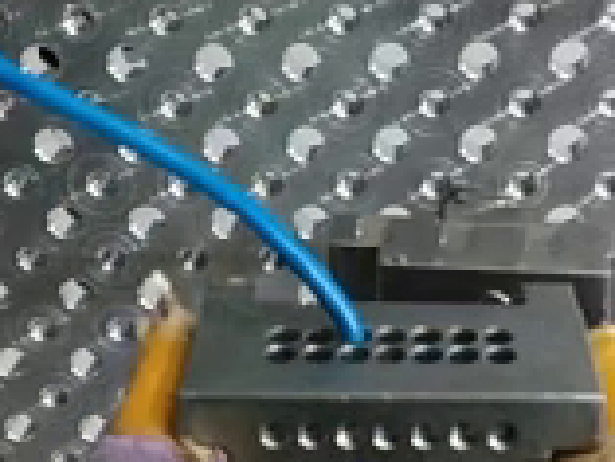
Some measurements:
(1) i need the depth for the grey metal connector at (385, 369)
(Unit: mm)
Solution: about 125 mm
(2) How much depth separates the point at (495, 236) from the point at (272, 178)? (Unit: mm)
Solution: about 120 mm
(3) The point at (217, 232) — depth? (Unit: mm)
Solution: about 285 mm
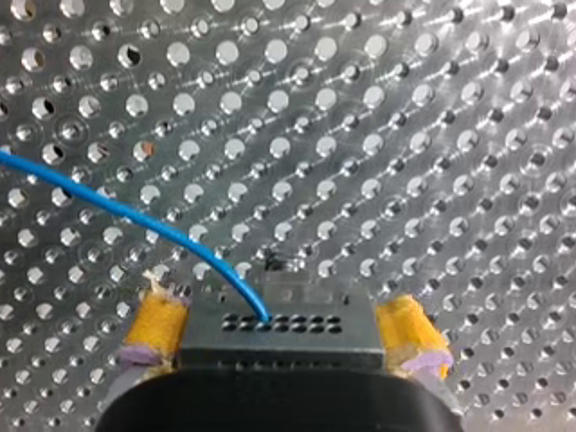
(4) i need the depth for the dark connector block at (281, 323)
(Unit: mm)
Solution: about 123 mm
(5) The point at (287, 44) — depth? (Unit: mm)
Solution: about 221 mm
